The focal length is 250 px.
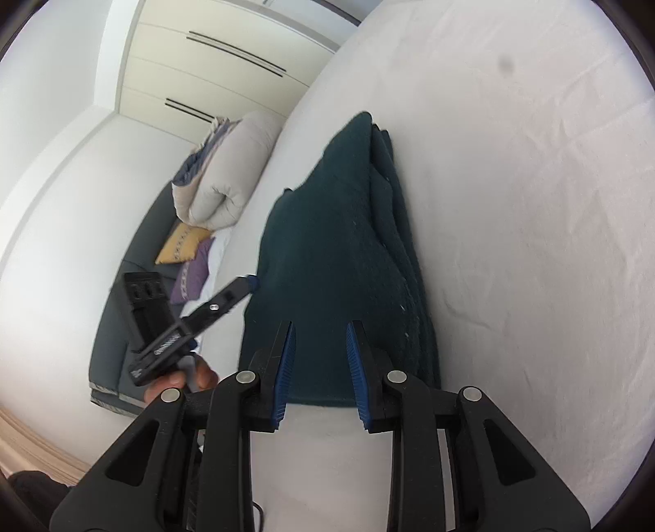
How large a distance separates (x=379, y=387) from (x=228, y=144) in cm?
167.6

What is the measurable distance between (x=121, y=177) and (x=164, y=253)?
4.412 ft

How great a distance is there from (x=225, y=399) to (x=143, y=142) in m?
3.687

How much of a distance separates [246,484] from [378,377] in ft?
0.168

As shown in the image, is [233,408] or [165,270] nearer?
[233,408]

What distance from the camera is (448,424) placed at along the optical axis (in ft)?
0.195

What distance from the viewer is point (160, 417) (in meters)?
0.050

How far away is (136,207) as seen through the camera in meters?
2.183

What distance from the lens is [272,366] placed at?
3.16 inches

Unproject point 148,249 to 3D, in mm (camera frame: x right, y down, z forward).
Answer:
(-1687, -212, 1968)

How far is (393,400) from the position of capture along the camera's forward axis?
66mm

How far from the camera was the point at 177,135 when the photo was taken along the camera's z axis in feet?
8.780

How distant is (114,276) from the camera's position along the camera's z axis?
1.866m

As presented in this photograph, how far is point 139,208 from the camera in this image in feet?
7.242

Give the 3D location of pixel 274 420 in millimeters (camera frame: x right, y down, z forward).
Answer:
(-15, 41, 60)

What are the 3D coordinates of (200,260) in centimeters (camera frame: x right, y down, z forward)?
(-94.2, -8.5, 172.8)

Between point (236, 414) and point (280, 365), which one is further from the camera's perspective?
point (280, 365)

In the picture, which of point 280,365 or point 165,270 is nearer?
point 280,365

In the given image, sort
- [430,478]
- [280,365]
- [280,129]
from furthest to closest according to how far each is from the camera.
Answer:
[280,129] > [280,365] > [430,478]

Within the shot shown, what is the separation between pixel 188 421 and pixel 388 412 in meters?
0.058

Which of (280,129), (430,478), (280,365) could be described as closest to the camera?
(430,478)

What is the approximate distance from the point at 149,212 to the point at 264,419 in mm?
2802

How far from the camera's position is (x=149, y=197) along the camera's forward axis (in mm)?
2315
